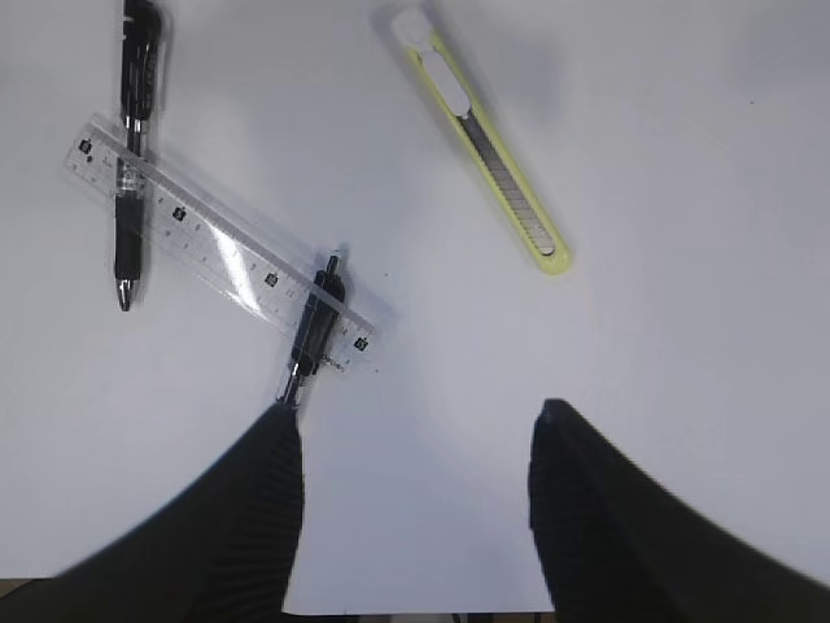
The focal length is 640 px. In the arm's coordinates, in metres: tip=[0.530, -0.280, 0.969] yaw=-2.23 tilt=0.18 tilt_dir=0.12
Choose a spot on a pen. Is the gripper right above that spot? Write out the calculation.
Pen: at (131, 217)
Going straight down, the gripper lands at: (452, 229)
Error right in the picture ≈ -0.144 m
Error up in the picture ≈ 0.005 m
Picture right, in the arm's axes = (cos(yaw), sin(yaw)) = (cos(-2.23), sin(-2.23)) = (-0.612, -0.790)
Picture up, in the arm's axes = (-sin(yaw), cos(yaw)) = (0.790, -0.612)
Move = error right · picture right + error up · picture up = -0.144 · (-0.612, -0.790) + 0.005 · (0.790, -0.612) = (0.092, 0.111) m
New position = tip + move = (0.530, -0.280) + (0.092, 0.111) = (0.622, -0.169) m
Length of the move = √(0.092² + 0.111²) = 0.144 m
Lined up (within 0.02 m)? 0.144 ≥ 0.02, so no
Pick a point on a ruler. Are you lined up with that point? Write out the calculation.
Ruler: at (188, 223)
Going straight down, the gripper lands at: (452, 229)
Error right in the picture ≈ -0.117 m
Error up in the picture ≈ 0.003 m
Picture right, in the arm's axes = (cos(yaw), sin(yaw)) = (cos(-2.23), sin(-2.23)) = (-0.612, -0.790)
Picture up, in the arm's axes = (-sin(yaw), cos(yaw)) = (0.790, -0.612)
Move = error right · picture right + error up · picture up = -0.117 · (-0.612, -0.790) + 0.003 · (0.790, -0.612) = (0.074, 0.091) m
New position = tip + move = (0.530, -0.280) + (0.074, 0.091) = (0.604, -0.189) m
Length of the move = √(0.074² + 0.091²) = 0.117 m
Lined up (within 0.02 m)? 0.117 ≥ 0.02, so no
